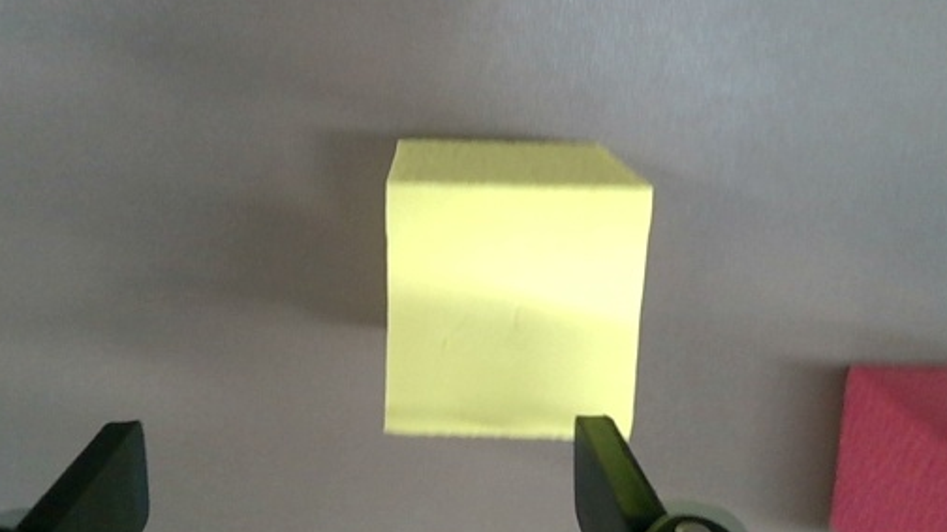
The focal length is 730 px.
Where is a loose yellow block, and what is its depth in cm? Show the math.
Position in the image: (513, 286)
Edges: (387, 287), (642, 294)
Size in pixels = sqrt((642 - 387)**2 + (294 - 287)**2) = 255 px
Actual size ~ 5.7 cm
Distance = focal length * actual size / size in pixels = 730 * 5.7 / 255 = 16.3 cm
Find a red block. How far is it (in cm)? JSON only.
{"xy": [927, 472], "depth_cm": 19.4}
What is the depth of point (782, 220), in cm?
21.8
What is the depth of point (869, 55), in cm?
20.7
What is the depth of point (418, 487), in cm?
24.3
